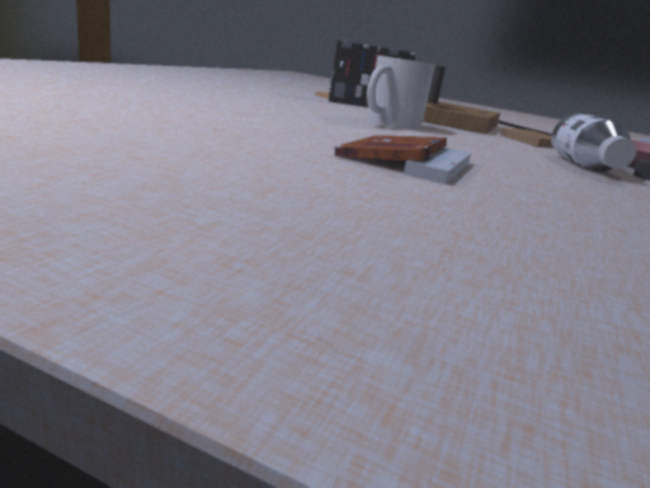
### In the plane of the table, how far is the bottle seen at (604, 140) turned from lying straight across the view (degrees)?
86

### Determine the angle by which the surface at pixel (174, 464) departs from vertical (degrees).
0

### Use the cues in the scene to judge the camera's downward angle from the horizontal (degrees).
22

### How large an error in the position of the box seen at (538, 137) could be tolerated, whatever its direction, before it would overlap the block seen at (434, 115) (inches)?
0.7

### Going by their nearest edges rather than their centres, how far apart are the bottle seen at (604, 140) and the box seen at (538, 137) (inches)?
2.1

